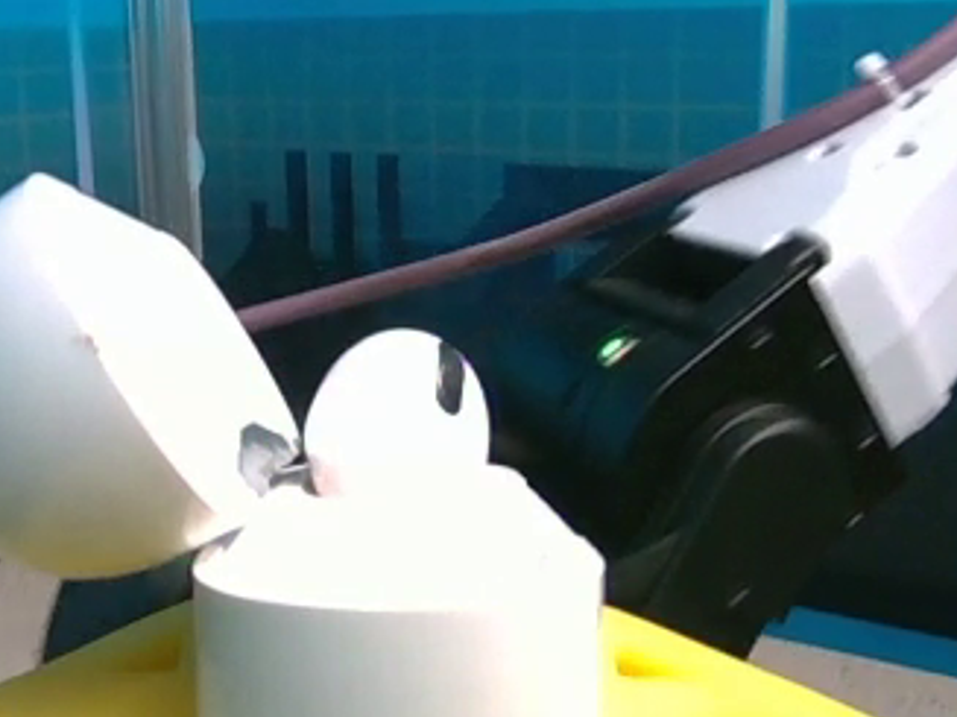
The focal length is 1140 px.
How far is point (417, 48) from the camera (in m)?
0.869
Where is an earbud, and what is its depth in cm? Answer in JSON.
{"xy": [402, 414], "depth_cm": 8.4}
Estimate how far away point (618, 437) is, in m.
0.223
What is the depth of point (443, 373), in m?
0.089
